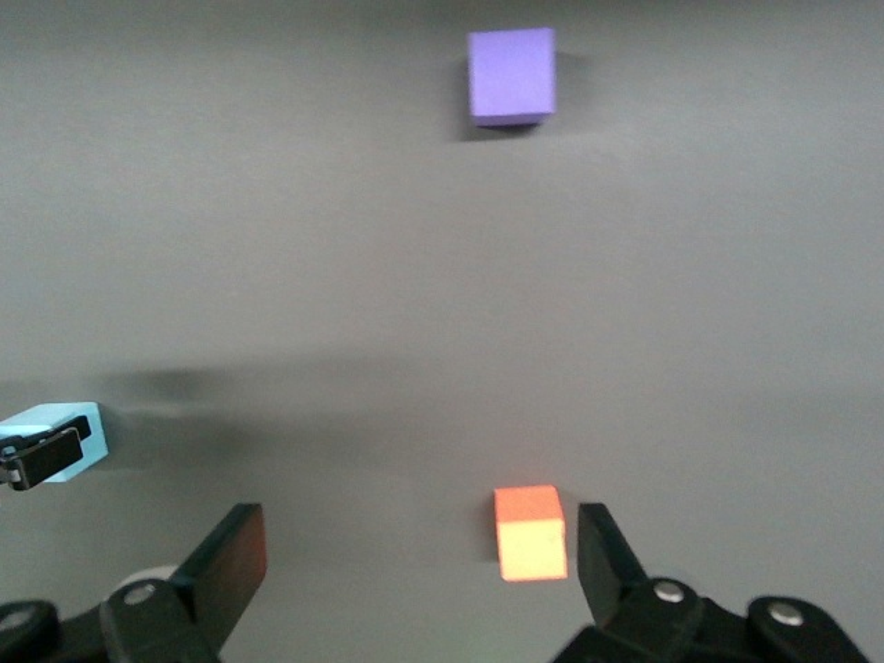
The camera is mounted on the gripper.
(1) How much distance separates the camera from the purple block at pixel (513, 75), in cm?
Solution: 40.3 cm.
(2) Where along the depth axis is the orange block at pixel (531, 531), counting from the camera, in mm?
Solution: 497 mm.
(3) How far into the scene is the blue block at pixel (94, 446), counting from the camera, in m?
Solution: 0.534 m.
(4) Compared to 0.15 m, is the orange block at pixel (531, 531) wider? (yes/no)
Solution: No.
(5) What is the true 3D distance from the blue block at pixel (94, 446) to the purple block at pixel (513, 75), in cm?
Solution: 52.7 cm.
